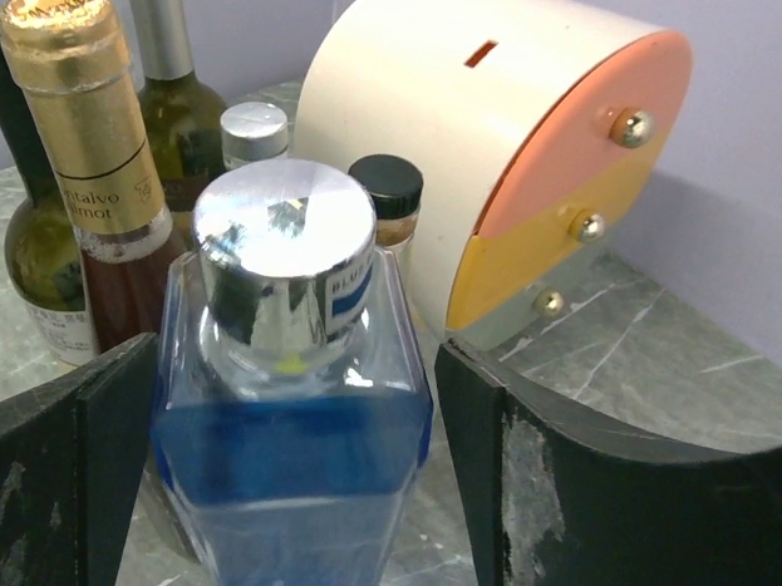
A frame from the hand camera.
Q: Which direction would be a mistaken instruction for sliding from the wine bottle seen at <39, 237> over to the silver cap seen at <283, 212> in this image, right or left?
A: Left
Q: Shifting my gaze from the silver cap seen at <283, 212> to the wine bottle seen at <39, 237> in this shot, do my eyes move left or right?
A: Left
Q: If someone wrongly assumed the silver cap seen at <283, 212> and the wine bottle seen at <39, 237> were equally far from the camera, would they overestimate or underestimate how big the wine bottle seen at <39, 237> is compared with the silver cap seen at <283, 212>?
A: Underestimate
